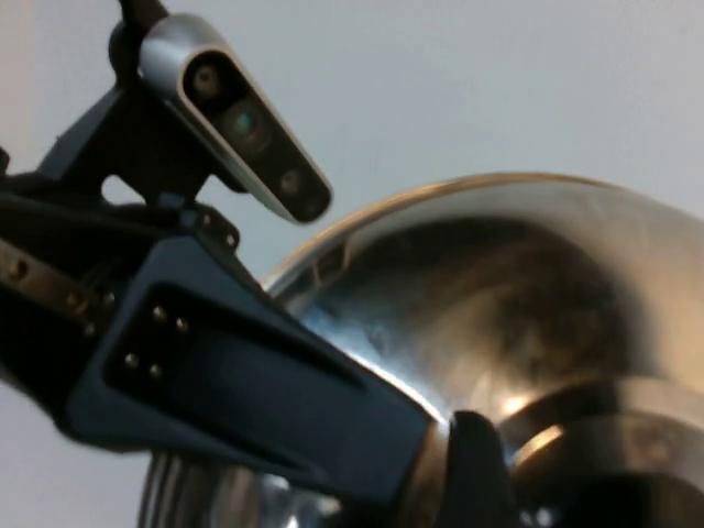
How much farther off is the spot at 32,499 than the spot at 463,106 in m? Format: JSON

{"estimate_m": 0.276}

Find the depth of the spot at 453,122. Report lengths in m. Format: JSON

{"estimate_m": 0.536}

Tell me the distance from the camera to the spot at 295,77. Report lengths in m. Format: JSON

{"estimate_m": 0.607}

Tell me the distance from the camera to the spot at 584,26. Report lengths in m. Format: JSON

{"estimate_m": 0.506}

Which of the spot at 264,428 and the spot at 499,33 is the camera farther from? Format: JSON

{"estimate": "spot at 499,33"}

